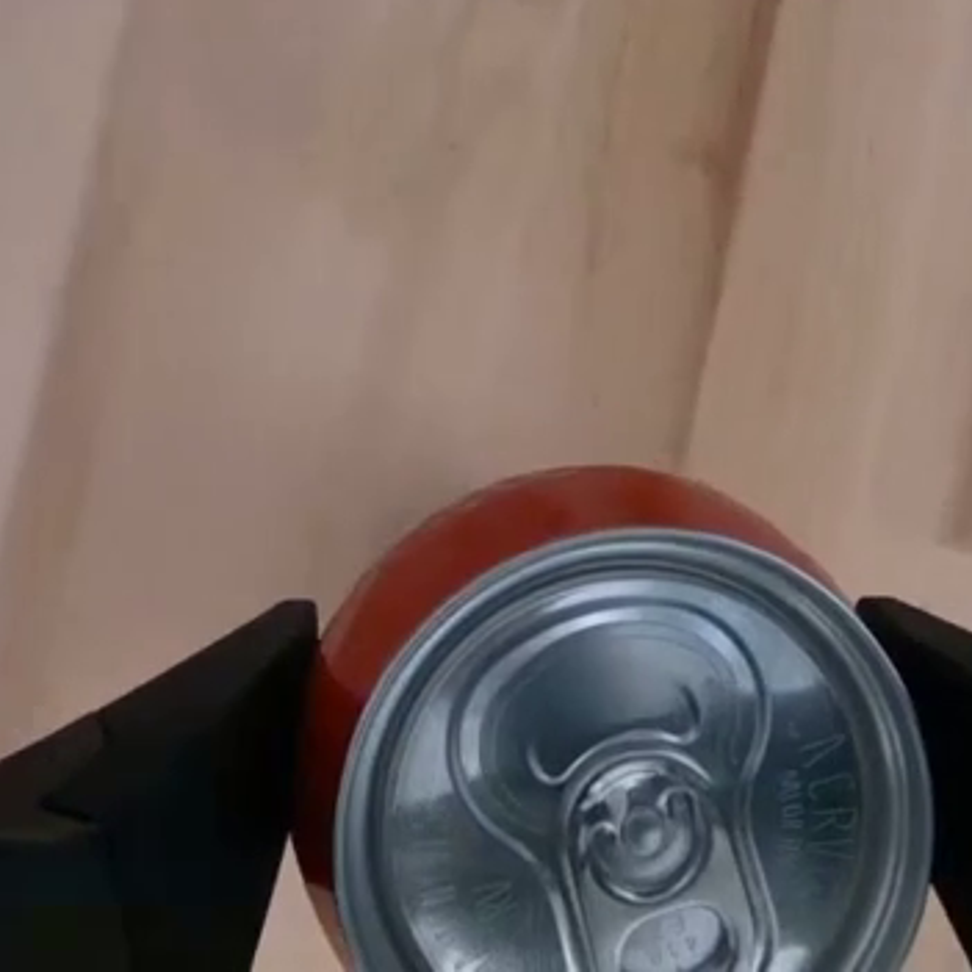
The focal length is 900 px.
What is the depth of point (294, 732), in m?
0.093
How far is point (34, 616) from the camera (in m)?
0.185
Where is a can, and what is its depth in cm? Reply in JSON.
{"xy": [616, 793], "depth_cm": 7.8}
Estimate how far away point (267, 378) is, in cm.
19.2
